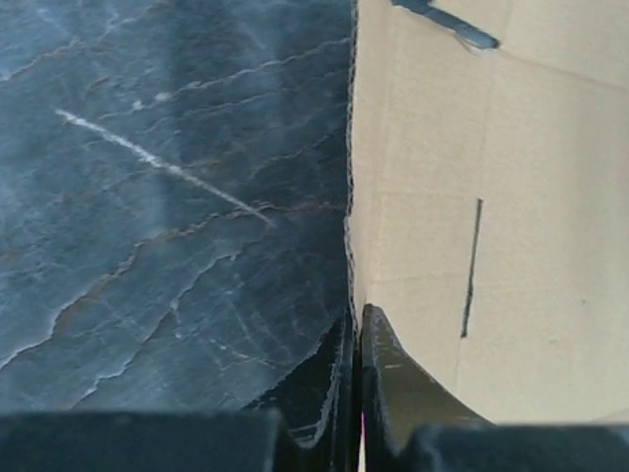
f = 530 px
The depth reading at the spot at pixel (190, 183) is 0.160 m.
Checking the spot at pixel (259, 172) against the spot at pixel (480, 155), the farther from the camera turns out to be the spot at pixel (480, 155).
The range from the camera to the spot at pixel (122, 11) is 0.145 m.
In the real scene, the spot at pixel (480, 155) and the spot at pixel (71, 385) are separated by 0.164 m, point to point.
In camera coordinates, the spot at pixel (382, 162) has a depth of 0.185 m.
